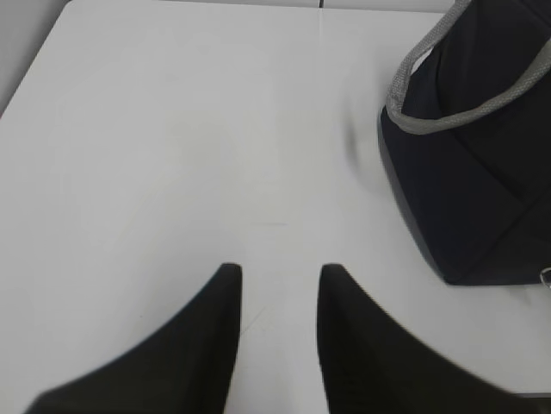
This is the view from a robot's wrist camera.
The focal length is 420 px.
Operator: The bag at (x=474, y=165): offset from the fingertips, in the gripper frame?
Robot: 15 centimetres to the right, 3 centimetres down and 22 centimetres forward
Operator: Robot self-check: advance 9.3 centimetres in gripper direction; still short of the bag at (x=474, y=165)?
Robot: yes
